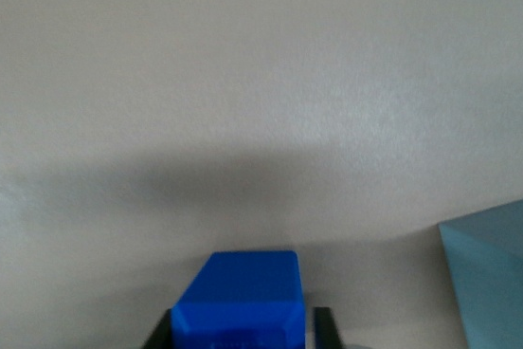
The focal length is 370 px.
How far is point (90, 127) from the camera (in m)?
0.19
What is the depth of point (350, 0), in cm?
18.1
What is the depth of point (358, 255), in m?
0.19
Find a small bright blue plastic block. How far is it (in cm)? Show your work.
Location: (239, 317)
Edges: (174, 335), (304, 334)
Span in the image = √((304 - 174)² + (335 - 334)²) = 130 px
Actual span ≈ 4.4 cm
Depth = focal length · actual span / span in the image = 370 · 4.4 / 130 = 12.5 cm
